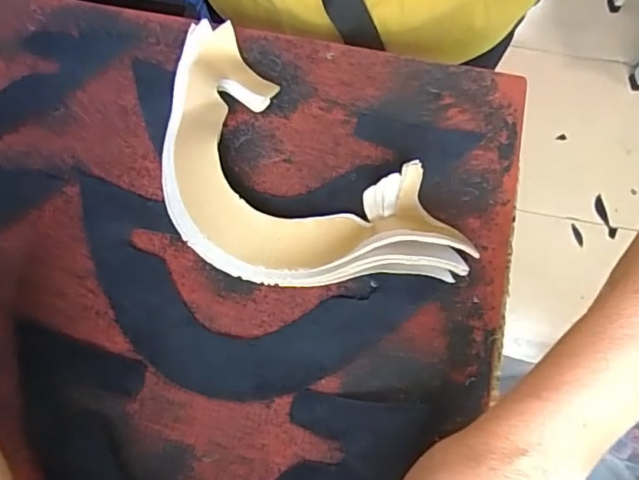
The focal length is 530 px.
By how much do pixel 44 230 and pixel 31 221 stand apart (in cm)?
1.2

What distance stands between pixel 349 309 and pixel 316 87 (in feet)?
0.588

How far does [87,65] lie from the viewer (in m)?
0.423

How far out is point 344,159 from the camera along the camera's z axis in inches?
15.09

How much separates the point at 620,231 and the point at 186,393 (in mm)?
1170

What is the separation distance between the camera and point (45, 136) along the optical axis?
39.6 centimetres

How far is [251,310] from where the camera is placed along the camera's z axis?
0.343m

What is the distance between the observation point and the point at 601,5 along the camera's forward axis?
147.5cm

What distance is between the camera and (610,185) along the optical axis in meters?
1.257

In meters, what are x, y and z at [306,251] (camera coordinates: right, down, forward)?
(-0.009, 0.007, 0.346)

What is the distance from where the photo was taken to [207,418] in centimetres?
31.8

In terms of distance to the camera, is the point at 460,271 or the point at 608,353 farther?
the point at 460,271

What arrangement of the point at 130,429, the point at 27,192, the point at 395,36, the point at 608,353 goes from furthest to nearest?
the point at 395,36 → the point at 27,192 → the point at 130,429 → the point at 608,353

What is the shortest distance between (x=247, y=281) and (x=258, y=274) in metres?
0.011

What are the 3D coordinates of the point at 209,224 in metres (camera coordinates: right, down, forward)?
(-0.074, -0.011, 0.353)

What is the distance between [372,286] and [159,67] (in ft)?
0.803

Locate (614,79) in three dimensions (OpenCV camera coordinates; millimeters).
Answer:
(775, -422, 1386)

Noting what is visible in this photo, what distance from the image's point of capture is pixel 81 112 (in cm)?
40.4

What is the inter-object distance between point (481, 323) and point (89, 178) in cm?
29.1

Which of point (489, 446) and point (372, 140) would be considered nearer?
point (489, 446)

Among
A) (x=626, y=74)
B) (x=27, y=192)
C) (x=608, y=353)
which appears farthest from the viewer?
(x=626, y=74)

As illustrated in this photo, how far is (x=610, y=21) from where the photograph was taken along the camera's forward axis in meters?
1.445

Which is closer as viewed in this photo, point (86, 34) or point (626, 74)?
point (86, 34)
